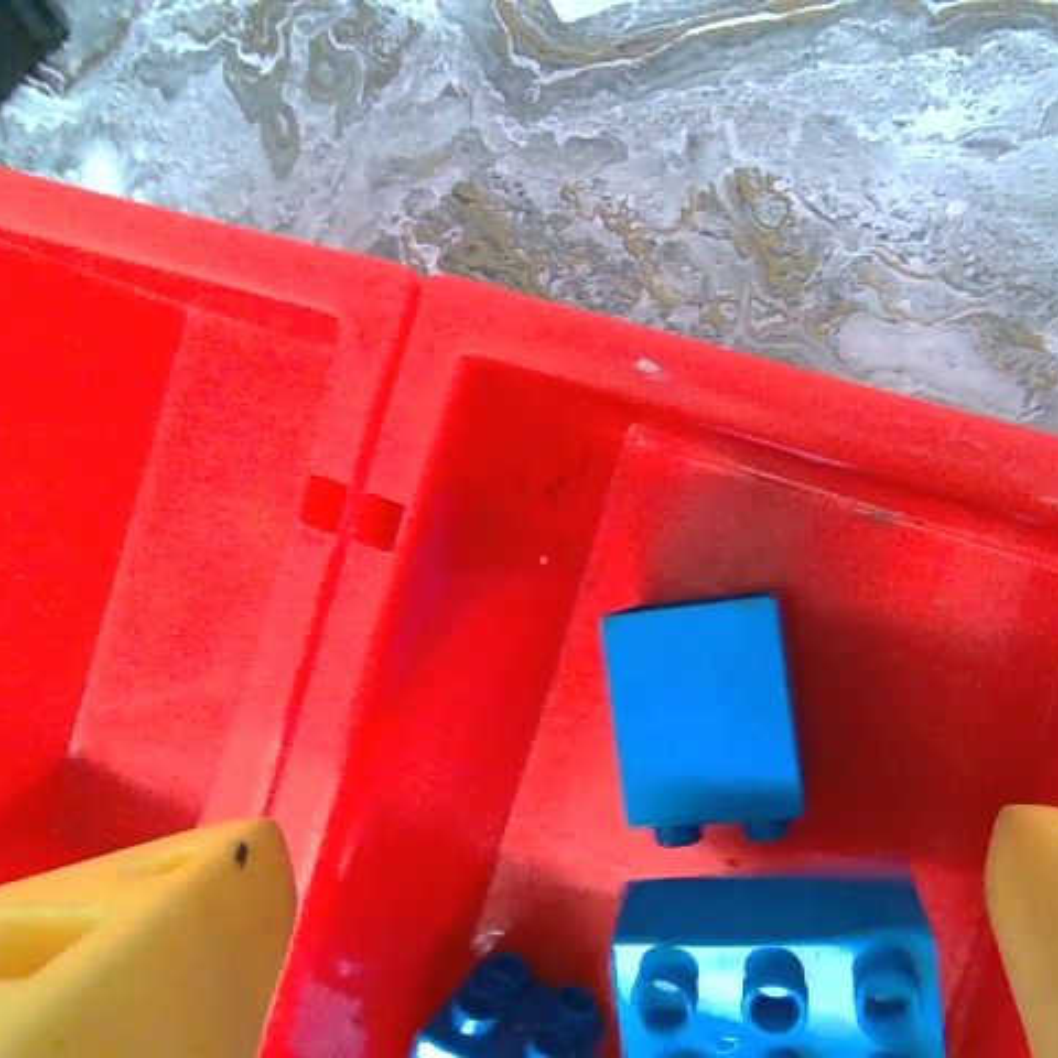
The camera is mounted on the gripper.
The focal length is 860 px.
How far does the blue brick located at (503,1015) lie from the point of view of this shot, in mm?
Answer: Approx. 168 mm
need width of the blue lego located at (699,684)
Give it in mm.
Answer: Approx. 31 mm
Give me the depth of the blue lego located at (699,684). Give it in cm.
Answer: Approx. 14.9 cm
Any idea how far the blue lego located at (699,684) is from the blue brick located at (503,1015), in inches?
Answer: Approx. 3.2 in
